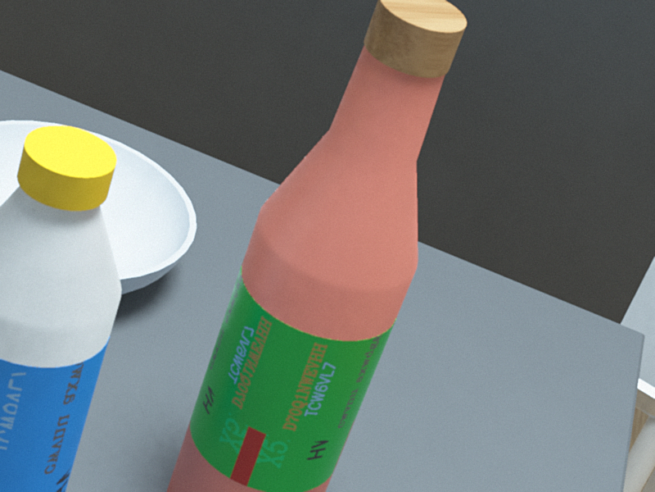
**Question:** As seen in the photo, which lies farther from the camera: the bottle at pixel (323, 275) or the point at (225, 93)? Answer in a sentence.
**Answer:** I think the point at (225, 93).

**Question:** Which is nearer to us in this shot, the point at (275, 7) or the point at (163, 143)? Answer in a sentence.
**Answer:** It looks like the point at (163, 143) is nearer.

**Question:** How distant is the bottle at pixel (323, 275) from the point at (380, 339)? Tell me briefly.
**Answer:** Approximately 0.04m.

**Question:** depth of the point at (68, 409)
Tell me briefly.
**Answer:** Somewhere near 0.52m.

